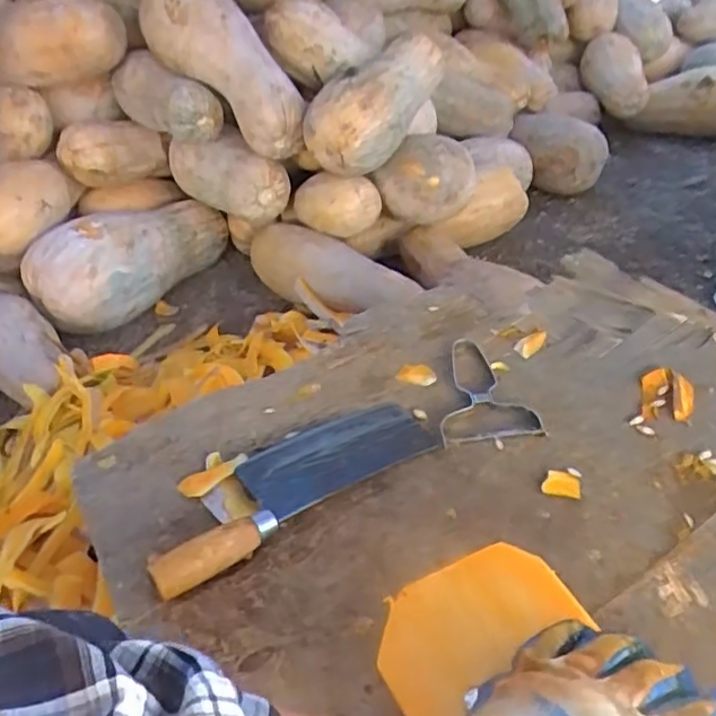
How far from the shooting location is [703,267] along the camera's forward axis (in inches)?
54.42

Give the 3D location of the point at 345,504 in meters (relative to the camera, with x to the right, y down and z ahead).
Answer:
(-0.011, 0.124, 0.576)

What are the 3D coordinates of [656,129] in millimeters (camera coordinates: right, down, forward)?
(849, -650, 1936)

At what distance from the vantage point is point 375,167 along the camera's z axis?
1234mm

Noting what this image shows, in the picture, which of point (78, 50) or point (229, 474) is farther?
point (78, 50)

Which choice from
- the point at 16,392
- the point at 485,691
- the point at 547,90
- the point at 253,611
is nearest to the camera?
the point at 485,691

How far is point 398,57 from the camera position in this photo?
1.29 metres

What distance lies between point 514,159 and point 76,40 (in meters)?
0.94

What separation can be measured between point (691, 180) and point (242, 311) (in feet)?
4.19

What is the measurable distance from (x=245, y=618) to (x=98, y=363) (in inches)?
27.55

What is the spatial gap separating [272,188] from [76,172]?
13.99 inches

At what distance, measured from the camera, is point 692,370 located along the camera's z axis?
66.2cm

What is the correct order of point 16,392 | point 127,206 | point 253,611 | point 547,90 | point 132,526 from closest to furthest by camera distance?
point 253,611
point 132,526
point 16,392
point 127,206
point 547,90

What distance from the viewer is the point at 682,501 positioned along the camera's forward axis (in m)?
0.55

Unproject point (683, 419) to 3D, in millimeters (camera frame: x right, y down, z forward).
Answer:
(295, 56, 616)

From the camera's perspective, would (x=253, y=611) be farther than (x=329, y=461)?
No

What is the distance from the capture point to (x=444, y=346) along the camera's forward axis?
0.73 meters

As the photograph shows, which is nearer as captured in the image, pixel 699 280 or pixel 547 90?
pixel 699 280

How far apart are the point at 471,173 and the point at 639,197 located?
65.1 centimetres

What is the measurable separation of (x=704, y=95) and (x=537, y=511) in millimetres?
1756

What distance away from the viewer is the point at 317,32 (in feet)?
4.43

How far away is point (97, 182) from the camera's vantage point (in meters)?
1.24

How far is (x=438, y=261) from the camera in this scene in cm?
124.9
